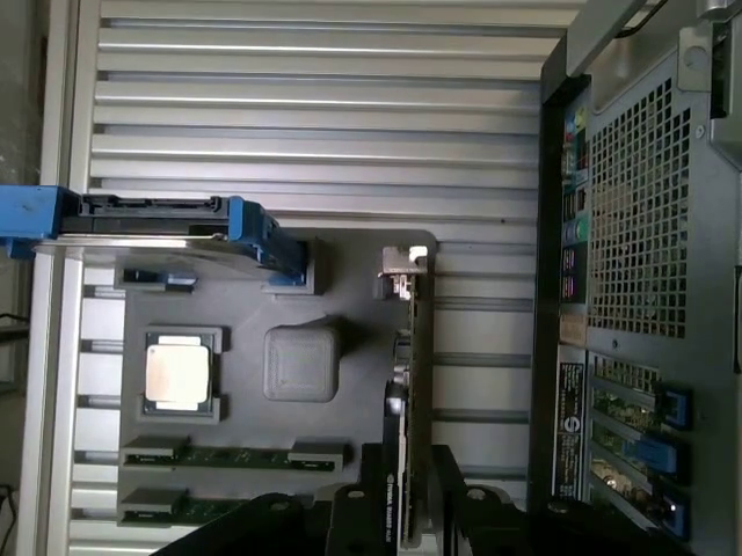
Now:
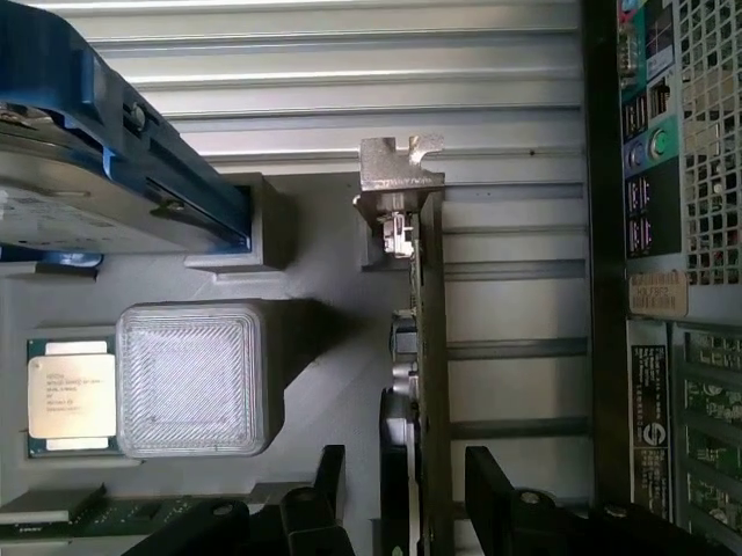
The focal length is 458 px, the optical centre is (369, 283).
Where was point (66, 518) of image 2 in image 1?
[171, 454]
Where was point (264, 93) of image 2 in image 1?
[315, 167]
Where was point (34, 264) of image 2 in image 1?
[163, 285]
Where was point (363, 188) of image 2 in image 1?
[384, 271]
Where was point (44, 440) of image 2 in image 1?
[155, 402]
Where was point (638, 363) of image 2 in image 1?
[564, 374]
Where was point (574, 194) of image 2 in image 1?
[530, 251]
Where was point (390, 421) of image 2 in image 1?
[390, 399]
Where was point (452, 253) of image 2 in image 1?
[442, 289]
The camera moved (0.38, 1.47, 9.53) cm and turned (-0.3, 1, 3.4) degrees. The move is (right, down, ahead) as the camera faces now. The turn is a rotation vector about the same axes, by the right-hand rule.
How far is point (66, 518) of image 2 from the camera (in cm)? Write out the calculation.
Same point in image 1: (171, 454)
Lens distortion: small
Without the rotation = (171, 454) rotated by (0.3, -1, -3.4) degrees = (172, 464)
Disparity in x = 172 − 66 = 106 px
Pixels from centre = 172 − 369 = -197 px
Depth = (focal length × move right − pixels from centre × move ahead) / disparity = (458 × 0.38 − (-197) × 9.53) / 106 = (174.04 − (-1877.41)) / 106 = 2051.45 / 106 = 19.4 cm
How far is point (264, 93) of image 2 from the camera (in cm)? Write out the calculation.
Same point in image 1: (315, 167)
Lens distortion: small
Without the rotation = (315, 167) rotated by (0.3, -1, -3.4) degrees = (300, 168)
Disparity in y = 168 − 93 = 75 px
Pixels from centre = 168 − 283 = -115 px
Depth = (focal length × move down − pixels from centre × move ahead) / disparity = (458 × 1.47 − (-115) × 9.53) / 75 = (673.26 − (-1095.95)) / 75 = 1769.21 / 75 = 23.6 cm
